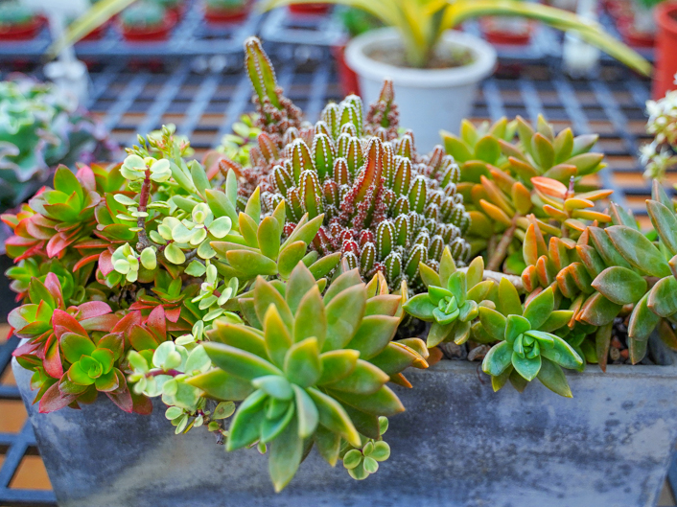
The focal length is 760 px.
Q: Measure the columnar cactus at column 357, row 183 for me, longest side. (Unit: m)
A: 0.139 meters
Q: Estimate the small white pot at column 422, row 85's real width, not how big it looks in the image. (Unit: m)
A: 0.115 meters
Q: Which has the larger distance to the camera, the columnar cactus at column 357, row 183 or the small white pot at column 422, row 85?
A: the small white pot
